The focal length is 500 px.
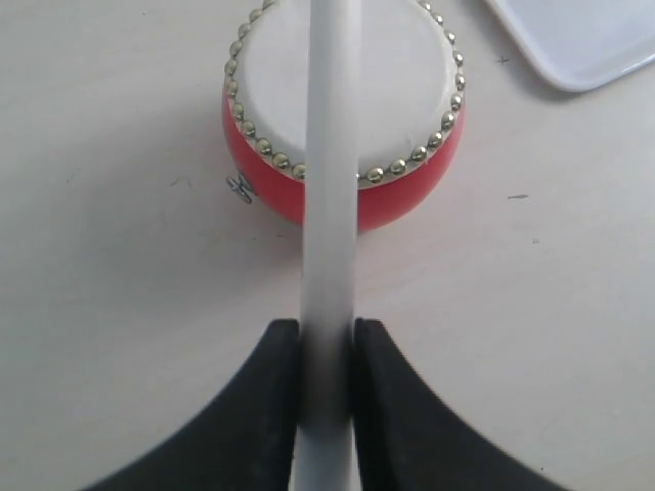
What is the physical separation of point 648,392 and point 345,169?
1.006 feet

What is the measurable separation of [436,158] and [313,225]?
0.171 metres

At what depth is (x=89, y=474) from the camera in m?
0.307

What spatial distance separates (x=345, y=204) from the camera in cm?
11.0

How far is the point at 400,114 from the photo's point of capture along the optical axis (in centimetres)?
25.1

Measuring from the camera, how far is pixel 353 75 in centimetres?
11.4

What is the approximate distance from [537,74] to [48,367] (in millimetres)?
394

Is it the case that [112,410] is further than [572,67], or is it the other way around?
[572,67]

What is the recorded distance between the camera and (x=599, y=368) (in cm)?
32.0

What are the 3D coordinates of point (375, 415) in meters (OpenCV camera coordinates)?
(0.008, 0.032, 0.084)

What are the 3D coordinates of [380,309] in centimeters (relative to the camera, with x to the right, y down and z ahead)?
(3.6, 5.7, 33.2)

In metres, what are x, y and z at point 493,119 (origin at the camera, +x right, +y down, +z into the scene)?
(0.122, -0.076, 0.368)

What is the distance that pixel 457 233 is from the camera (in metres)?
0.346

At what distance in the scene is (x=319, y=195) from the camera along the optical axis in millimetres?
110

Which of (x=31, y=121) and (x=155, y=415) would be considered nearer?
(x=155, y=415)

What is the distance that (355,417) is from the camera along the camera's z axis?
0.342ft

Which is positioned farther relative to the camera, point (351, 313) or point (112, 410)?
point (112, 410)

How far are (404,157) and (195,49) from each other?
0.717 feet

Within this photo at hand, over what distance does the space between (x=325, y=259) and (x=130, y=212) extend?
0.920 feet

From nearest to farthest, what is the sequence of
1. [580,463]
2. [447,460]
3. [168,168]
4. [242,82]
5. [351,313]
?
1. [447,460]
2. [351,313]
3. [242,82]
4. [580,463]
5. [168,168]

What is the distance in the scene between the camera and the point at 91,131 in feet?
1.214

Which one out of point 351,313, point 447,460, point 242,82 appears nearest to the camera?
point 447,460

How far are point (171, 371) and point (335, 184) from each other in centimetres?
25.7
